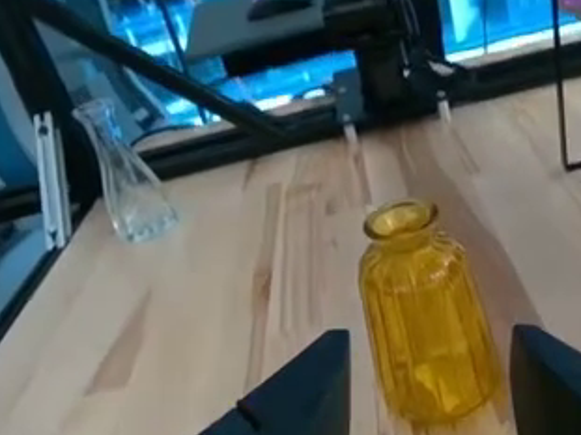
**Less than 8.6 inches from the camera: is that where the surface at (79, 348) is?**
No

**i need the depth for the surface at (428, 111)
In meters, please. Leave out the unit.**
0.682

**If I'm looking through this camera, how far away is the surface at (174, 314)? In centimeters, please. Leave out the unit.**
47.7

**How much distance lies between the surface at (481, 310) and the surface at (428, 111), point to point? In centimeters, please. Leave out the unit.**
42.3

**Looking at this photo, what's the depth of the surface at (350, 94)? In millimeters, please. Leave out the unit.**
743

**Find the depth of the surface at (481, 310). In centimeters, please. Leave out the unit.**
29.9

